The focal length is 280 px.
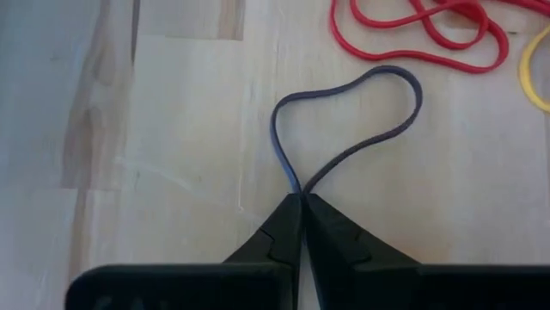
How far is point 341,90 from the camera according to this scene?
11.2 centimetres

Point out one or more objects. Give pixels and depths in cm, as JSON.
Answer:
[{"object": "wooden table", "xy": [172, 112], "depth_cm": 10.7}]

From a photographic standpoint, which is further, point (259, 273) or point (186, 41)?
point (186, 41)

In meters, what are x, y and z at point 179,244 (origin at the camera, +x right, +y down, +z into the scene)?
(-0.036, 0.032, 0.100)

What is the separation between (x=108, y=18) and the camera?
11.0 cm

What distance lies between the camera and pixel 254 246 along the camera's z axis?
0.214 ft

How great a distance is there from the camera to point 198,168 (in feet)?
0.344

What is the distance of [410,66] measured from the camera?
11.5cm

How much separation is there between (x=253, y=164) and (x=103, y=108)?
2.40 inches

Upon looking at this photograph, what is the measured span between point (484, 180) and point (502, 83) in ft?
0.138

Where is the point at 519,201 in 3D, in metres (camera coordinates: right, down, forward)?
(0.097, 0.018, 0.110)

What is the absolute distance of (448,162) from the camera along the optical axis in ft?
0.364

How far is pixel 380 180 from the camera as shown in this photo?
0.109 meters

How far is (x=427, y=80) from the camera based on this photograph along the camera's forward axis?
11.5 cm

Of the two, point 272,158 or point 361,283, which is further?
point 272,158

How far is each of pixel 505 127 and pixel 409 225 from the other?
5.8 cm

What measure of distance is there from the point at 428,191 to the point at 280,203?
0.060 metres

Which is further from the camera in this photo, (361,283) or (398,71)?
(398,71)
